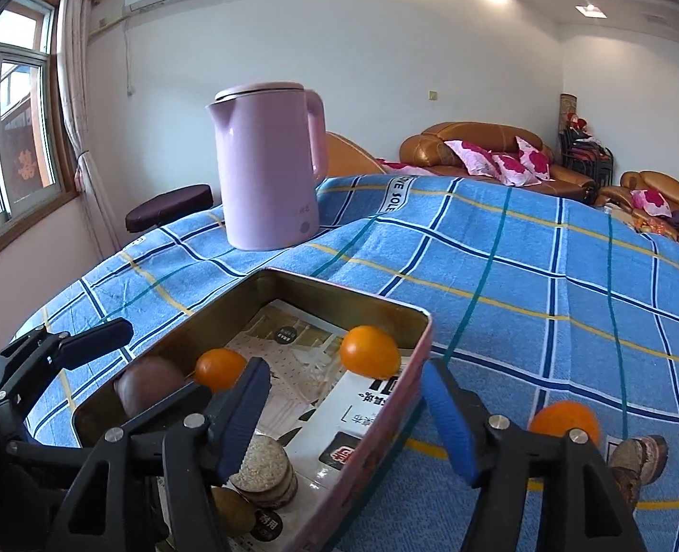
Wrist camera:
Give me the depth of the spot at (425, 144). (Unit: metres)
Close to 2.148 metres.

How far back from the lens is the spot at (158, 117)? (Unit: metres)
1.561 metres.

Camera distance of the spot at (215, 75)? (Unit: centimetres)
The spot at (215, 75) sits about 158.5 centimetres away.

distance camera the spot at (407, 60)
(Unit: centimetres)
198.6 centimetres from the camera.

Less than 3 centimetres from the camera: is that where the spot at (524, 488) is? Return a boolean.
False

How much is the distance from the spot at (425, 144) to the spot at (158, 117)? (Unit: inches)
Roughly 81.1 inches in a straight line.

